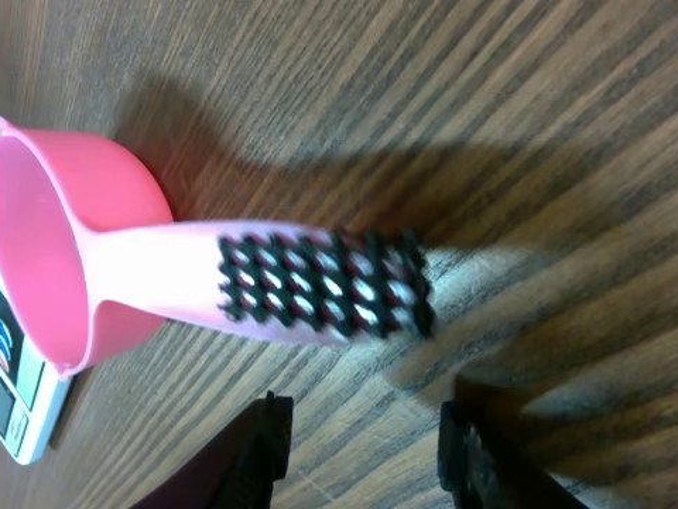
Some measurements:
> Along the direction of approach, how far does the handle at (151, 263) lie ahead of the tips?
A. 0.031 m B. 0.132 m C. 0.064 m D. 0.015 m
D
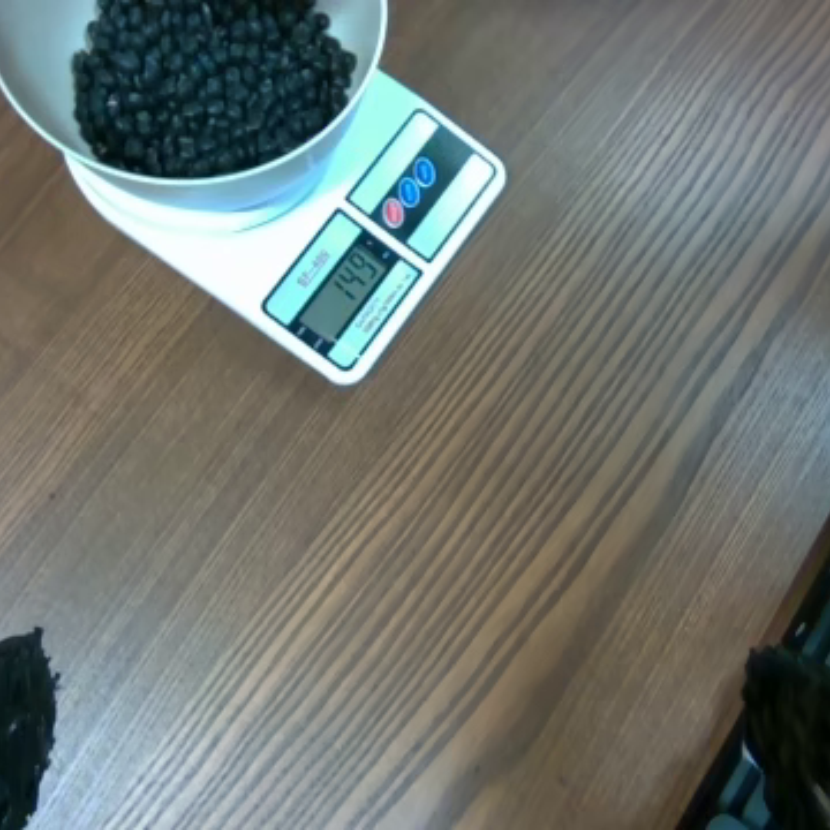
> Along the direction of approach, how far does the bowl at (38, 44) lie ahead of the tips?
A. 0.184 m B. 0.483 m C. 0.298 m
C
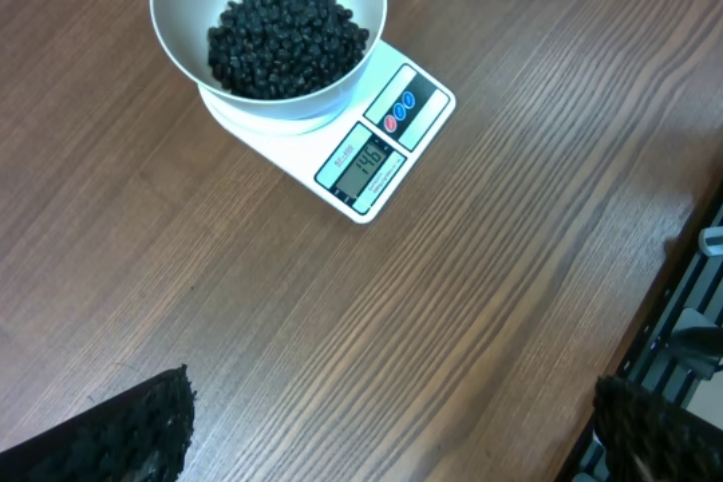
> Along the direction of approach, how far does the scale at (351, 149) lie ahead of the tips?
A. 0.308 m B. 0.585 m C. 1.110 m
A
